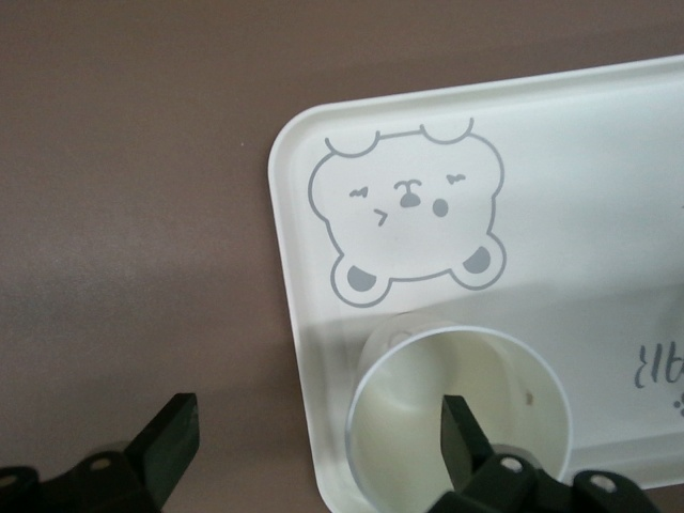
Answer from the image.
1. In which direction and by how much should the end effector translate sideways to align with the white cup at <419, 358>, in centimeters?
right by 5.0 cm
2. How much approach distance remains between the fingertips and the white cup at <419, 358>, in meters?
0.057 m
